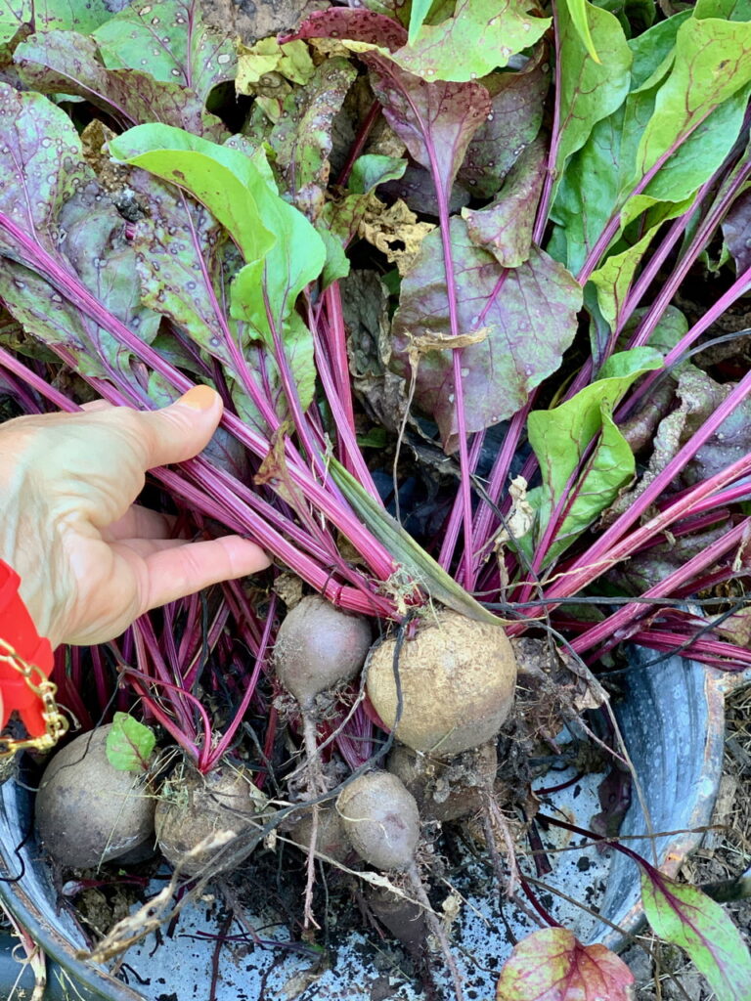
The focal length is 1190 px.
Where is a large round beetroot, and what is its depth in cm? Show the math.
Position in the image: (446, 683)
Endpoints: (380, 718), (511, 650)
Size in the image = sqrt((511 - 380)**2 + (718 - 650)**2) = 148 px
Actual size ~ 6.2 cm
Distance = focal length * actual size / size in the image = 1190 * 6.2 / 148 = 49.9 cm
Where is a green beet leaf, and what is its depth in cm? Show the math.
Position in the image: (572, 446)
Endpoints: (542, 564), (624, 351)
Size in the image = sqrt((624 - 542)**2 + (564 - 351)**2) = 228 px
Actual size ~ 10.1 cm
Distance = focal length * actual size / size in the image = 1190 * 10.1 / 228 = 52.7 cm
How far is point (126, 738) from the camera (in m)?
0.528
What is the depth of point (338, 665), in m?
0.519
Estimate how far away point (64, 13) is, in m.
0.562
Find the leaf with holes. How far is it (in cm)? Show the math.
Position in the image: (310, 133)
Endpoints: (298, 207), (327, 59)
Size in the image = sqrt((327 - 298)**2 + (207 - 59)**2) = 151 px
Actual size ~ 6.7 cm
Distance = focal length * actual size / size in the image = 1190 * 6.7 / 151 = 52.8 cm
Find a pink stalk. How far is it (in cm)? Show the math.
Position in the image: (456, 366)
Endpoints: (423, 129), (471, 586)
Size in the image = sqrt((471 - 423)**2 + (586 - 129)**2) = 460 px
Actual size ~ 20.4 cm
Distance = focal length * actual size / size in the image = 1190 * 20.4 / 460 = 52.8 cm
